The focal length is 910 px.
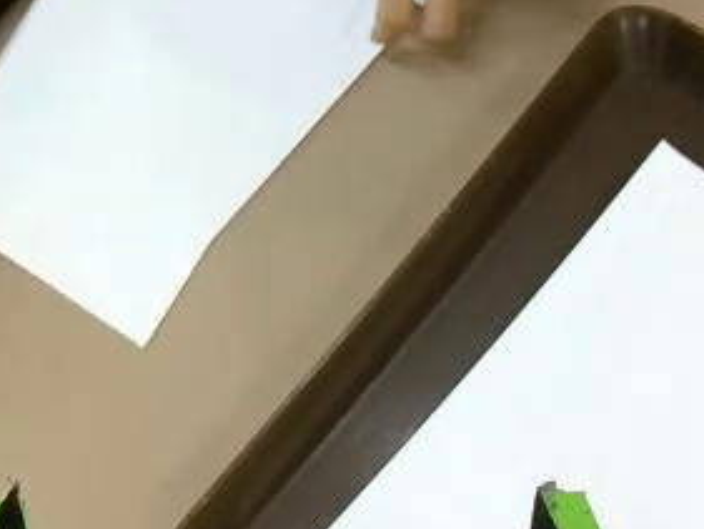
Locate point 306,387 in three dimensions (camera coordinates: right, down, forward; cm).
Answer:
(-2.2, 6.0, 43.9)

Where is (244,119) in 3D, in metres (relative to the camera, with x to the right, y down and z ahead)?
(-0.065, -0.089, 0.547)

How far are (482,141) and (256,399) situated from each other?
0.184m

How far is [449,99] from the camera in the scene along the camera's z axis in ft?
1.649

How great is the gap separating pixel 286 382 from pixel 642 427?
0.184m

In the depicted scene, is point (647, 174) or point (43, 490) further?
point (43, 490)

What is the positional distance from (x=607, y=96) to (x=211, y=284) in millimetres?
243

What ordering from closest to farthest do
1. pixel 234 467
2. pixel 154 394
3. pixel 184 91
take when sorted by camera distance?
pixel 234 467
pixel 154 394
pixel 184 91

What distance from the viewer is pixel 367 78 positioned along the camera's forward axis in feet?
1.726

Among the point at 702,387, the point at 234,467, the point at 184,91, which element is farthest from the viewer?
the point at 184,91

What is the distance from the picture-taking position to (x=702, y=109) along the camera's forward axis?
0.445m

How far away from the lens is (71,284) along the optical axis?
1.786 feet

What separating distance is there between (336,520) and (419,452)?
0.172 feet

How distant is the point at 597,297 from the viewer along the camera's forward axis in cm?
43.0

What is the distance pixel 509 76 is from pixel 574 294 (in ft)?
0.447

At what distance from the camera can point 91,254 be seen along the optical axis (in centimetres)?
54.8

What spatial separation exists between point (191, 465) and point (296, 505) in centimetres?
6.8

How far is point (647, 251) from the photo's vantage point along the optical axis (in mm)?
429

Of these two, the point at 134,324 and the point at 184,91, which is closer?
the point at 134,324

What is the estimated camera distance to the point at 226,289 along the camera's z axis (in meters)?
0.506

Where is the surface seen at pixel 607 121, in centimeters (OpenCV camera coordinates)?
(13.5, -7.4, 46.1)

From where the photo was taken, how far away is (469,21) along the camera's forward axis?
51.8 cm

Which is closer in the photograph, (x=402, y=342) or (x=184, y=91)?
(x=402, y=342)
